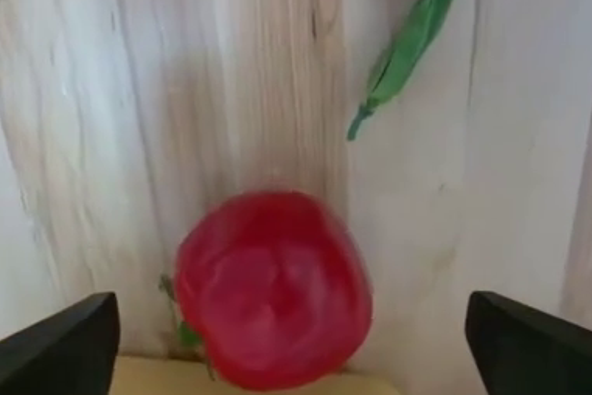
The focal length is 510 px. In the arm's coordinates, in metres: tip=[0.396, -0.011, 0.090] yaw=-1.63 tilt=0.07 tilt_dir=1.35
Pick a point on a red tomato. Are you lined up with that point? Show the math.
Red tomato: pixel (271, 286)
Going straight down, the gripper lands at: (292, 243)
Gap right in the image ~ -0.006 m
Gap up in the image ~ -0.012 m
Image right, in the arm's axes = (cos(yaw), sin(yaw)) = (cos(-1.63), sin(-1.63)) = (-0.059, -0.998)
Image up, in the arm's axes = (-sin(yaw), cos(yaw)) = (0.998, -0.059)
Move = gap right * image right + gap up * image up = -0.006 * (-0.059, -0.998) + (-0.012) * (0.998, -0.059) = (-0.012, 0.007) m
New position = tip + move = (0.396, -0.011) + (-0.012, 0.007) = (0.384, -0.004) m
Distance to move = sqrt((-0.012)**2 + 0.007**2) = 0.014 m
Lined up (within 0.02 m)? 0.014 < 0.02, so yes
